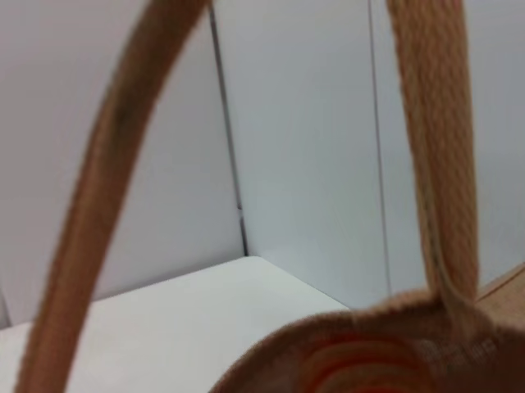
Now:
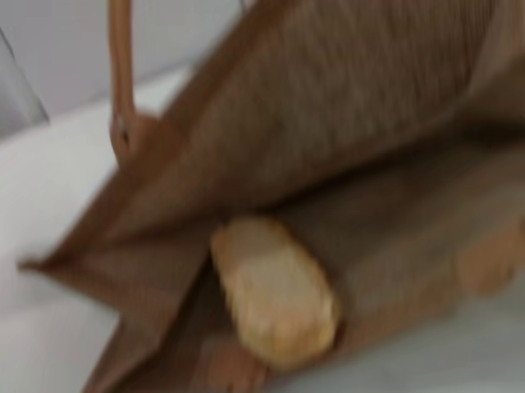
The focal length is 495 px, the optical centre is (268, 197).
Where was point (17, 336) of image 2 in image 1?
out of view
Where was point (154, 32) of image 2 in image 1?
[148, 242]
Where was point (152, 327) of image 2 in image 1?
out of view
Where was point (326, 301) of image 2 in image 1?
out of view
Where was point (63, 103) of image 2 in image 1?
[31, 309]
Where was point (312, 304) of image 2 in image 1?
out of view
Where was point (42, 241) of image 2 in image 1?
out of view
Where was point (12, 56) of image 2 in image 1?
out of view
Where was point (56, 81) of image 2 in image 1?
[29, 285]
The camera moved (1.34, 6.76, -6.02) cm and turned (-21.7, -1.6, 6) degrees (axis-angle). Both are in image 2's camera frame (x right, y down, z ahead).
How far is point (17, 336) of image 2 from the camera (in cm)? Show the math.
In image 1: out of view, so can't triangulate
Depth ≈ 39.5 cm
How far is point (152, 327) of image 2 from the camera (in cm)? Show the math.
In image 1: out of view, so can't triangulate
Depth ≈ 29.6 cm
